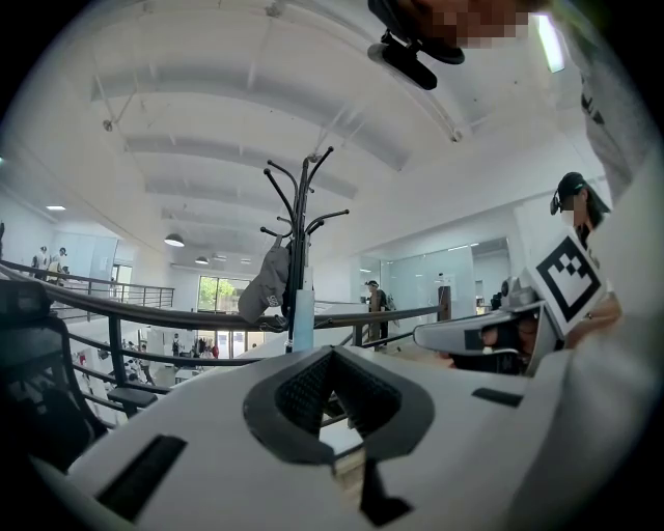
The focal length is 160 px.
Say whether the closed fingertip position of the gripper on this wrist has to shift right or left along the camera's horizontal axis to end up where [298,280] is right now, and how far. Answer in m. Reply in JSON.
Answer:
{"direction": "left", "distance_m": 0.125}

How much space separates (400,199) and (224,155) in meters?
3.759

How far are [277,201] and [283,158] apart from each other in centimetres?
147.3

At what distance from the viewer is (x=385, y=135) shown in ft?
7.127

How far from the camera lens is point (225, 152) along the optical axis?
250.3 centimetres

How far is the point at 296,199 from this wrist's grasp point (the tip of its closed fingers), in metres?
0.606

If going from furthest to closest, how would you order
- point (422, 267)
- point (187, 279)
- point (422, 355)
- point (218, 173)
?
1. point (187, 279)
2. point (422, 267)
3. point (218, 173)
4. point (422, 355)

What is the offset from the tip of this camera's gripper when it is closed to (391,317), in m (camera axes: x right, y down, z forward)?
(0.491, 0.370, 1.125)

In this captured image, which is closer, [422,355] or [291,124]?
[422,355]

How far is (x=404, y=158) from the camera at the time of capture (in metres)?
2.614

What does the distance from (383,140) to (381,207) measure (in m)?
1.352

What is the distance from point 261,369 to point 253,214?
5371mm

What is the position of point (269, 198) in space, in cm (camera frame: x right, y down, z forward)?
(-176.4, -194.3, 403.6)

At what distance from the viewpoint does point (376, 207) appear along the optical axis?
3.346 metres

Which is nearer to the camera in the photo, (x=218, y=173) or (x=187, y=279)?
(x=218, y=173)

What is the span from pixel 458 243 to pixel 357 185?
9.374 feet

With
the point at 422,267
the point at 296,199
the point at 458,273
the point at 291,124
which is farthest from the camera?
the point at 422,267

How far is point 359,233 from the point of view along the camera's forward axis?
146.83 inches

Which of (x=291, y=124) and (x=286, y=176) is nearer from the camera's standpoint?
(x=291, y=124)

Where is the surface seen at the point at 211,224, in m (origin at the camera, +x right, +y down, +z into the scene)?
(-4.062, -1.449, 4.423)

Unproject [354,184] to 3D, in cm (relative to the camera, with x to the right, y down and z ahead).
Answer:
(56.1, -210.7, 365.9)

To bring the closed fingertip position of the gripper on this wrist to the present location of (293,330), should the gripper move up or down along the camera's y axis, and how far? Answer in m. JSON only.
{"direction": "down", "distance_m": 0.154}

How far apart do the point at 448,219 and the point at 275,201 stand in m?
4.206

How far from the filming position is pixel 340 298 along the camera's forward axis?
182.03 inches

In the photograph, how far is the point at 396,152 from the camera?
99.09 inches

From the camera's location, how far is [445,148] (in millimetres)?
1965

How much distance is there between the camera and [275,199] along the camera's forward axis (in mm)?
4106
